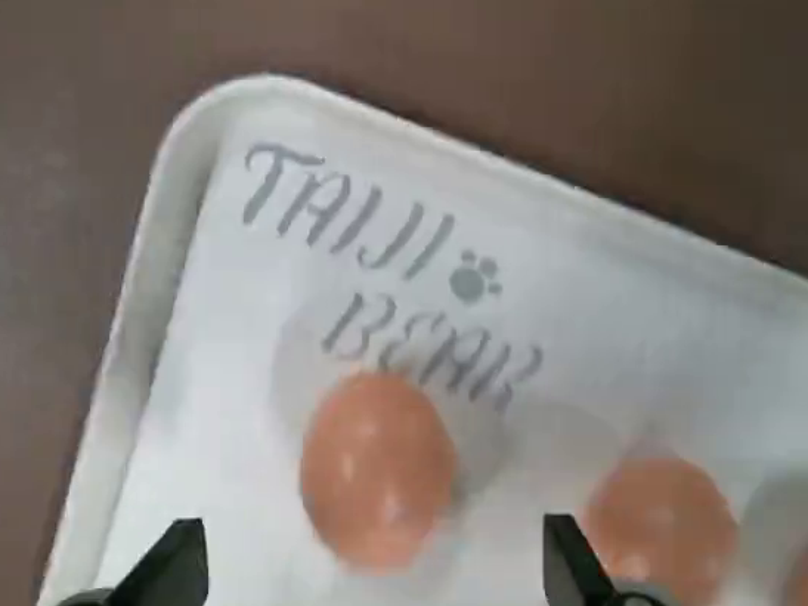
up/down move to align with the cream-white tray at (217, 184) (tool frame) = up by 0.09 metres
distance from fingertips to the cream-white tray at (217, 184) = 0.11 metres
